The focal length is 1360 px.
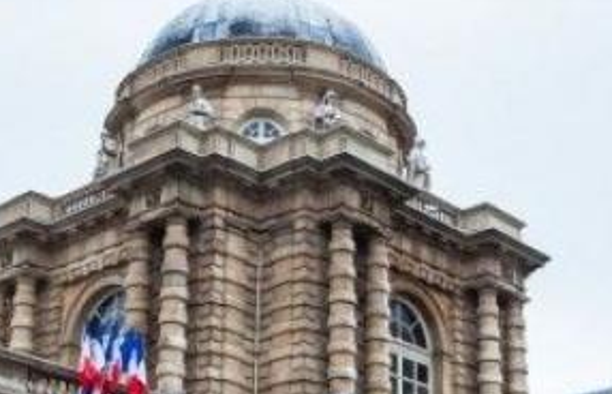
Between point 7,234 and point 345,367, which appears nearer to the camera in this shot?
point 345,367

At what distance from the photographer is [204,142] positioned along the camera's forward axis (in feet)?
96.0

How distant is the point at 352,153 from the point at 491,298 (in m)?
6.06

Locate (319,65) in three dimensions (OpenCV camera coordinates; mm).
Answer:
(335, -3297, 34416)

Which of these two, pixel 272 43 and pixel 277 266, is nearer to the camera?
pixel 277 266

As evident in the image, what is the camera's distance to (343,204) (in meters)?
28.8

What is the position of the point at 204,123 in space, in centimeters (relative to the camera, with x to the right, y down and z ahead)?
(-232, -168, 3093)

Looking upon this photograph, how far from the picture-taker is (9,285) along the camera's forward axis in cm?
3262

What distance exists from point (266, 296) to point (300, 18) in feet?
32.7

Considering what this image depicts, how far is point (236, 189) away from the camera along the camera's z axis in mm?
29474

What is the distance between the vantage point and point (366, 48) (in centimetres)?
3755

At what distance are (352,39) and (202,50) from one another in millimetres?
4545

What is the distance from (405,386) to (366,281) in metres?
3.18

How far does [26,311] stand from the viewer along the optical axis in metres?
32.0

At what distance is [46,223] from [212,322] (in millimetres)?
6499

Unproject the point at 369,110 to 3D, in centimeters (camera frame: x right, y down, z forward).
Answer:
(161, -223, 3542)

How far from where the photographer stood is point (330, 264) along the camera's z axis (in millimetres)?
28577

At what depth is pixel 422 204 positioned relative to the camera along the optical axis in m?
32.4

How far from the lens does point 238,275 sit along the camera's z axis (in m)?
28.8

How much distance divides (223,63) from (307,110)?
7.95ft

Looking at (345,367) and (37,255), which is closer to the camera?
(345,367)
